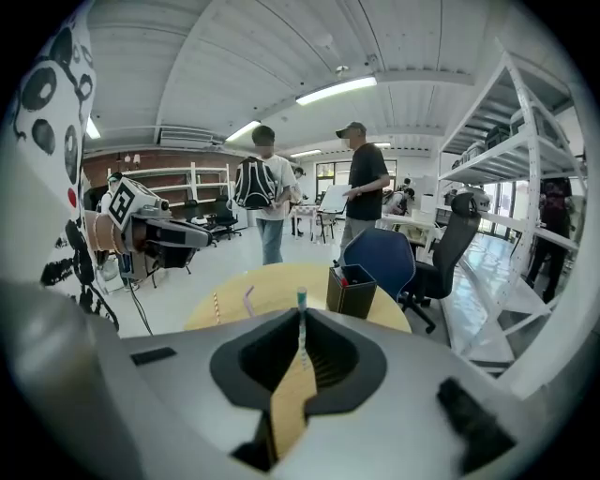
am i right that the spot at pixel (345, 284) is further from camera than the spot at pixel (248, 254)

Nope

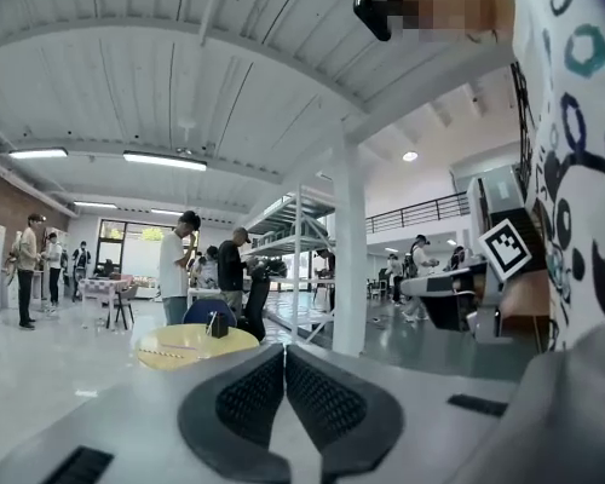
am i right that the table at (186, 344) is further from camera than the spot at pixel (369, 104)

Nope

